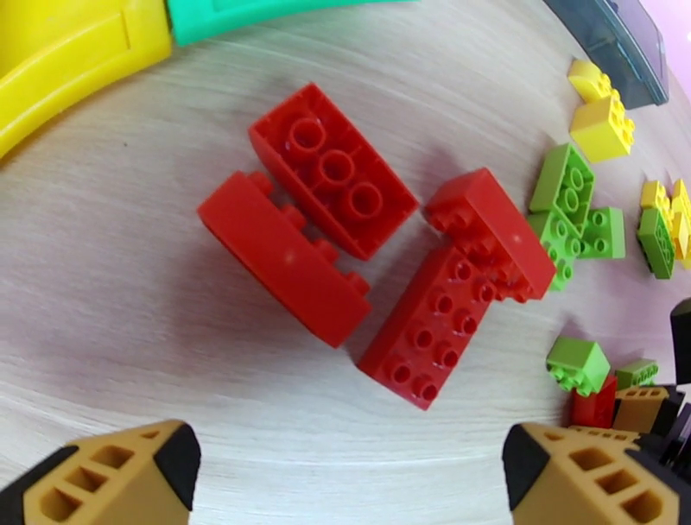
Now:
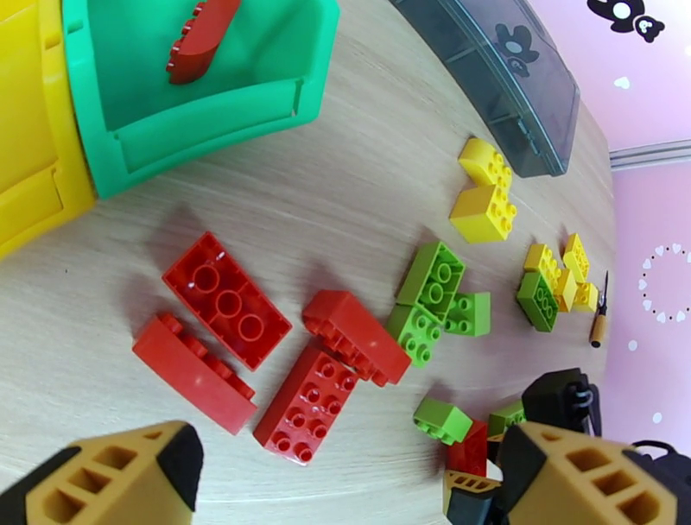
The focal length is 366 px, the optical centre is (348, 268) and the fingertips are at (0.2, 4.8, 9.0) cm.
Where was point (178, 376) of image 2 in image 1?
[263, 249]
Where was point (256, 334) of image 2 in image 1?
[372, 209]
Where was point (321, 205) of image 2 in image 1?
[439, 91]
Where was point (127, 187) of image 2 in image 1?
[211, 32]
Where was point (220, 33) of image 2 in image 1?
out of view
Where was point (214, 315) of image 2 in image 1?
[318, 180]
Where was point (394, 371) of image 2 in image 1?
[539, 280]
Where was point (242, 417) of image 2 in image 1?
[349, 322]
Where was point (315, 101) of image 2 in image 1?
out of view
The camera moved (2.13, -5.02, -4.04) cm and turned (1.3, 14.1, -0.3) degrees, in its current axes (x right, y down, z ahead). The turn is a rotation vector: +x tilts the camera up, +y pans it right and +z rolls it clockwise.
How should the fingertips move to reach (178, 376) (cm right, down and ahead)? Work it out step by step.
Match in image 1: (263, 249)
Lens distortion: too large to triangulate
Estimated depth ≈ 14.1 cm
Right of the camera ≈ -7.4 cm
Down from the camera ≈ 4.7 cm
From the fingertips = (right, down, depth) − fingertips = (-7.4, 4.7, 14.1) − (0.2, 4.8, 9.0) = (-7.6, -0.1, 5.1) cm
Between the fingers? no
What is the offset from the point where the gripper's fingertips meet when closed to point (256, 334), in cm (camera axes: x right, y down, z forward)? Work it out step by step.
Match in image 1: (372, 209)
Lens distortion: small
With the camera's turn undone = (372, 209) rotated by (-1.3, -14.1, 0.3) degrees = (282, 217)
Shift in y = 217 − 334 = -117 px
Pixels from centre = 217 − 268 = -51 px
Depth = (focal length × move down − pixels from centre × move ahead) / shift = (366 × (-5.02) − (-51) × (-4.04)) / (-117) = (-1837.32 − 206.04) / (-117) = -2043.36 / (-117) = 17.5 cm
Right of the camera ≈ -4.6 cm
Down from the camera ≈ 3.3 cm
From the fingertips = (right, down, depth) − fingertips = (-4.6, 3.3, 17.5) − (0.2, 4.8, 9.0) = (-4.8, -1.5, 8.5) cm
Between the fingers? no
